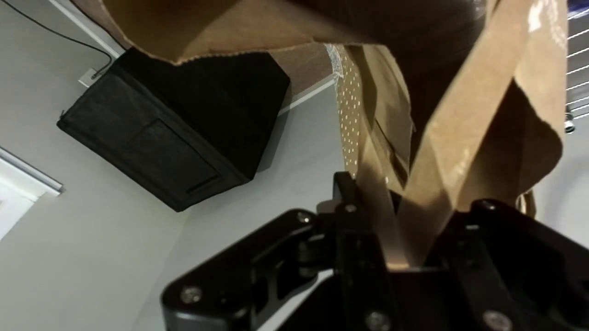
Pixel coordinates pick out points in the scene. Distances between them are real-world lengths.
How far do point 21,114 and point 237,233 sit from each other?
990 millimetres

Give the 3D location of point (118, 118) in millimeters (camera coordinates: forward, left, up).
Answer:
(1246, 656, 178)

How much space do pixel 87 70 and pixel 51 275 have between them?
0.946 metres

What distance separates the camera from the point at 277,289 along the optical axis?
0.383ft

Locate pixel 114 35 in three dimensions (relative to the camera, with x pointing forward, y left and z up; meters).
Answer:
(1.873, 1.009, 0.727)

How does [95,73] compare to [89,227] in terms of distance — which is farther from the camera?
[95,73]

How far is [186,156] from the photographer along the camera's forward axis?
4.346 ft

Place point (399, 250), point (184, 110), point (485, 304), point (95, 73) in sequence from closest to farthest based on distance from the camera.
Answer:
point (485, 304)
point (399, 250)
point (184, 110)
point (95, 73)

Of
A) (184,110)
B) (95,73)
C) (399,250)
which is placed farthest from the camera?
(95,73)

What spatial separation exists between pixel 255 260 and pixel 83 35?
196.4 centimetres

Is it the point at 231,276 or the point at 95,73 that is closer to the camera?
the point at 231,276

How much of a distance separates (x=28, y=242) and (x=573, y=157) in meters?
1.665

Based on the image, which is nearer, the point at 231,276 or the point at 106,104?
the point at 231,276

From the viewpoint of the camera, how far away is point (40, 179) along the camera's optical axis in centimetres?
132.7

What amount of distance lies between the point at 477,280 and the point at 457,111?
0.058 meters

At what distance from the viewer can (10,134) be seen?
131.1 cm

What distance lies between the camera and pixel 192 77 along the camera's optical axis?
4.069ft

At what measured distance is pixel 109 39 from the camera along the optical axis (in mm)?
1829

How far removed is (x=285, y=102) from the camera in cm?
188.6

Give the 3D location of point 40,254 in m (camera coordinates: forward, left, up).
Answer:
(1.261, 0.954, -0.329)

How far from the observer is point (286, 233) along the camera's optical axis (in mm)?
112

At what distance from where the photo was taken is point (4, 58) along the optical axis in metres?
1.371

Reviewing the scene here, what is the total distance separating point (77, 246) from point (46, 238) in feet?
0.370
